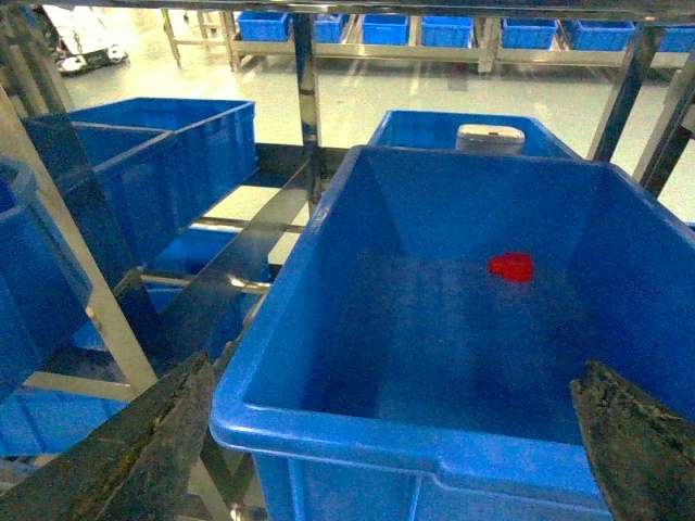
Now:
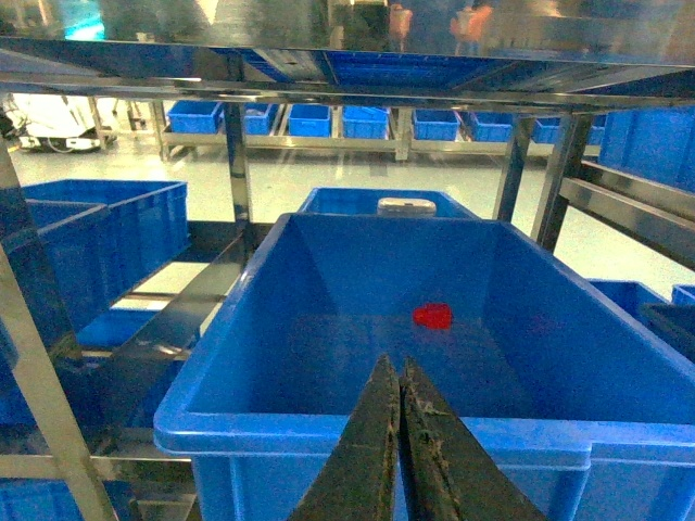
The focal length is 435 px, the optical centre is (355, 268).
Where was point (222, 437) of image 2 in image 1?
[279, 439]
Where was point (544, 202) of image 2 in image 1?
[659, 133]
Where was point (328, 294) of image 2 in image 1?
[398, 235]
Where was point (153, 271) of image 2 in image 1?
[222, 197]
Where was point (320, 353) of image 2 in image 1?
[386, 300]
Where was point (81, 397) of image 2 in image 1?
[151, 338]
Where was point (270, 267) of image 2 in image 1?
[338, 213]
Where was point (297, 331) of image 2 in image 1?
[363, 273]
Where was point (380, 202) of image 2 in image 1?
[461, 130]
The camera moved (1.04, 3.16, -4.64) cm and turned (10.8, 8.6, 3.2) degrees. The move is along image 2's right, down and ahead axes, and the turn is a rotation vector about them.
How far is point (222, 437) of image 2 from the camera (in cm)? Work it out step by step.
In image 1: (279, 439)
Lens distortion: small
Corrected for the turn = (279, 439) rotated by (-10.8, -8.6, -3.2) degrees = (211, 559)
Shift in y = 559 - 437 = 122 px
Pixels from centre = 559 - 268 = 291 px
Depth = (focal length · move down - pixels from centre · move ahead) / shift = (435 · 3.16 - 291 · (-4.64)) / 122 = (1374.6 - (-1350.24)) / 122 = 2724.84 / 122 = 22.3 cm
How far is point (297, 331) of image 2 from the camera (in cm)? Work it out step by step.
In image 1: (363, 273)
Lens distortion: small
Corrected for the turn = (363, 273) rotated by (-10.8, -8.6, -3.2) degrees = (299, 358)
Shift in y = 358 - 331 = 27 px
Pixels from centre = 358 - 268 = 90 px
Depth = (focal length · move down - pixels from centre · move ahead) / shift = (435 · 3.16 - 90 · (-4.64)) / 27 = (1374.6 - (-417.6)) / 27 = 1792.2 / 27 = 66.4 cm
